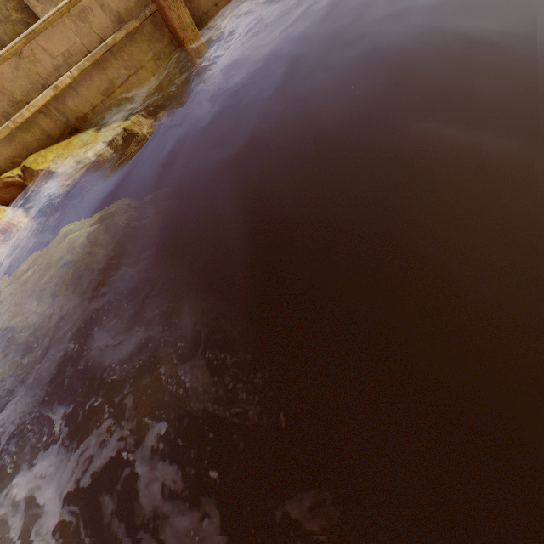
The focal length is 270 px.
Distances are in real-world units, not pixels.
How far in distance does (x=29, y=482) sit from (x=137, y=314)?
1555 mm

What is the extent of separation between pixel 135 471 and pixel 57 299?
7.73 ft

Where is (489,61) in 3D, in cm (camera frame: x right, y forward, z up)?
(237, 297, 230)

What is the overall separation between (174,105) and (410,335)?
22.7ft

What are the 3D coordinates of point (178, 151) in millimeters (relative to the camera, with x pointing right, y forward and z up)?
(-1892, 5480, 2423)

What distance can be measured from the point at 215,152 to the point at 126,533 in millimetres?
4785

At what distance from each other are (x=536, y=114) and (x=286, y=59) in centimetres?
481

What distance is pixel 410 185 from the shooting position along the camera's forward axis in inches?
100

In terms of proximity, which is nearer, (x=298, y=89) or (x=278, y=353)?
(x=278, y=353)

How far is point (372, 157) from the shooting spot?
296cm

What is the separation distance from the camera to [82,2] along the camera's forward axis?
4750 mm

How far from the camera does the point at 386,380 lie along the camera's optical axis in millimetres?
1789

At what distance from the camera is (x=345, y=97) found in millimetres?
3848

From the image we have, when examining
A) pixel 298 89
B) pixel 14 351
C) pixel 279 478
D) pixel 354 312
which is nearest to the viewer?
pixel 279 478

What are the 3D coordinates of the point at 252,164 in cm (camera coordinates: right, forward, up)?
(-29, 398, 157)

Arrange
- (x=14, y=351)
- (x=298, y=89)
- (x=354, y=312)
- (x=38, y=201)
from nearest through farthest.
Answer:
(x=354, y=312)
(x=14, y=351)
(x=298, y=89)
(x=38, y=201)

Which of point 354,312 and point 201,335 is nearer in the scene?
point 354,312

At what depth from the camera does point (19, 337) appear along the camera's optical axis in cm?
322

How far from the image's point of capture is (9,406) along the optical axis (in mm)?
2828

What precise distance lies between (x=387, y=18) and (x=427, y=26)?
3.53 feet

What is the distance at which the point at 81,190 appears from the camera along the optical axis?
5.47 meters

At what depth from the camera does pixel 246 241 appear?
10.3 ft

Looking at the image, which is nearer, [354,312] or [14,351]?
[354,312]
